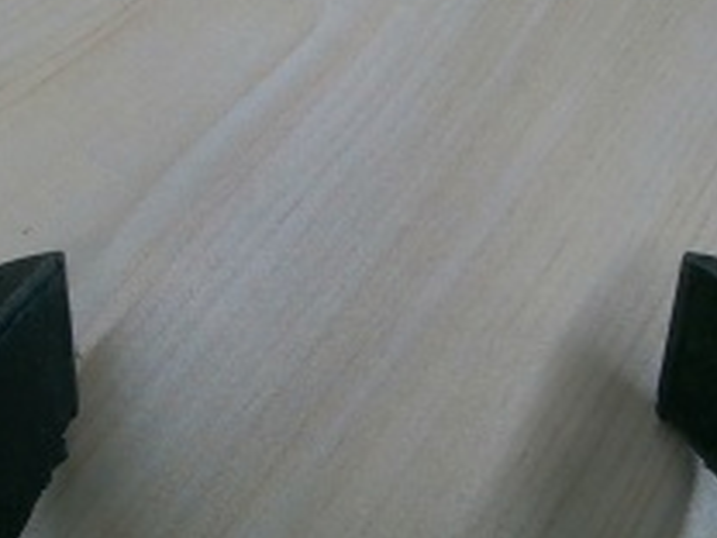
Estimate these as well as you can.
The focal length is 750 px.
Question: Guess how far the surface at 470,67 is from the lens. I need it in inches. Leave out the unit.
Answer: 5.1

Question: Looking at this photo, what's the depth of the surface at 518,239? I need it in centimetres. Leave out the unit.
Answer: 11.6

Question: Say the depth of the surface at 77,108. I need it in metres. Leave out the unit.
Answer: 0.121

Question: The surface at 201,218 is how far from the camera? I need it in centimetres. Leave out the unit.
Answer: 11.4

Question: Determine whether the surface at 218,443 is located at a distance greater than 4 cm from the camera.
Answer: yes

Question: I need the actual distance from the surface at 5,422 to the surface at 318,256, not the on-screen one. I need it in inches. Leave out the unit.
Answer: 2.1

